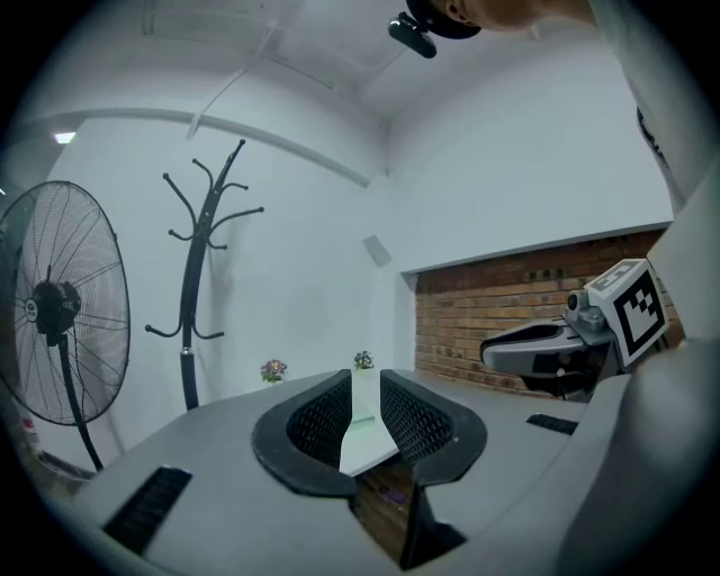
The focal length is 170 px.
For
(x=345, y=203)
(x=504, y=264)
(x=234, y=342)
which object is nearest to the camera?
(x=234, y=342)

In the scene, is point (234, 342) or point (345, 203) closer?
point (234, 342)

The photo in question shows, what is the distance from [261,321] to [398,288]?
82.0 cm

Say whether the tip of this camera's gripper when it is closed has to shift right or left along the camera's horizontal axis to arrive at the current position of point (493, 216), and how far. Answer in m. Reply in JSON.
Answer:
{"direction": "right", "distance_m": 0.620}

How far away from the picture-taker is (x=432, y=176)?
97.1cm

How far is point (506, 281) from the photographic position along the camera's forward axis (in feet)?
2.353

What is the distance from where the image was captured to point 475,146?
2.409ft

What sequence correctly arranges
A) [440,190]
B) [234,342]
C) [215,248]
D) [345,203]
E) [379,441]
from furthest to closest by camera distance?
[345,203], [440,190], [234,342], [215,248], [379,441]

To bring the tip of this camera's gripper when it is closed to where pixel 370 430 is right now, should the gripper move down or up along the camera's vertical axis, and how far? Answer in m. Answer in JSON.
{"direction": "down", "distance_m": 0.412}

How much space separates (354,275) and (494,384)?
101.6 centimetres

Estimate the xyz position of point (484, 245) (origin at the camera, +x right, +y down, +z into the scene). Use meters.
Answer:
(0.578, -0.199, 0.710)

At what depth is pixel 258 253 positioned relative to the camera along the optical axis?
2.472ft

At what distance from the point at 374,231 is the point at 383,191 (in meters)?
0.334

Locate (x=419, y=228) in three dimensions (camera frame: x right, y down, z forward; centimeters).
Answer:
(34.8, -36.9, 102.1)

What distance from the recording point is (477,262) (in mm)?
853

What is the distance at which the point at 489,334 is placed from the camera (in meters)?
0.751

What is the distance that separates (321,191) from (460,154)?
3.005 ft

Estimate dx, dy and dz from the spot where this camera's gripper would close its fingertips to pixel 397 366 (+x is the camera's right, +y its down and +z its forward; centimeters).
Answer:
(20.7, 45.3, 91.1)

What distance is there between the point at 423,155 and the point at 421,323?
47.89 inches

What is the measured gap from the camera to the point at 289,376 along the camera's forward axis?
0.772 m

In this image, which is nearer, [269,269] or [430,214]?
[269,269]

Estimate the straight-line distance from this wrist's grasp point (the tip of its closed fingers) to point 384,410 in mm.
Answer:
29

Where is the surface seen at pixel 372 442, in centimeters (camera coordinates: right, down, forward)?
(2.7, 47.6, 41.4)

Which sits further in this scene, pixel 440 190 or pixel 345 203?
pixel 345 203

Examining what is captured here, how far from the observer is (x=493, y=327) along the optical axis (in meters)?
0.743

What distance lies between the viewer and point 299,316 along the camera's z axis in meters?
0.850

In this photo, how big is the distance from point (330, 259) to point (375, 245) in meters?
0.315
